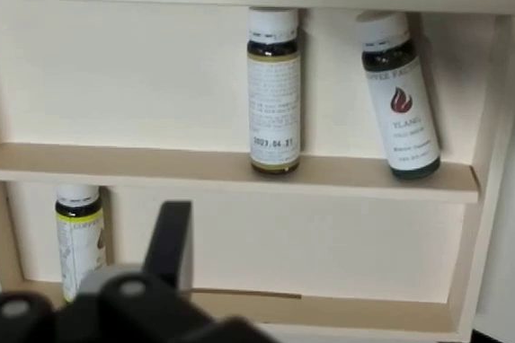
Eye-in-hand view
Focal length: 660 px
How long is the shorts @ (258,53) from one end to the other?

not in view

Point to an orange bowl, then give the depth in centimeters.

not in this picture

